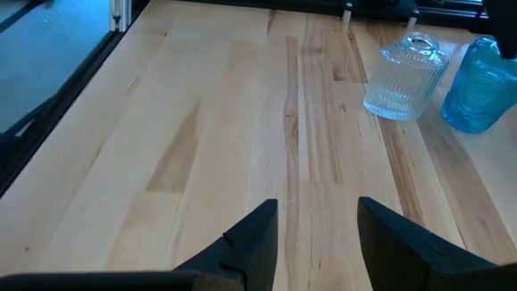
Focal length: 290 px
tool-frame planar fingertip move to the blue vase	18.0 cm to the right and 3.1 cm up
fingertip plane to the blue vase	18.2 cm
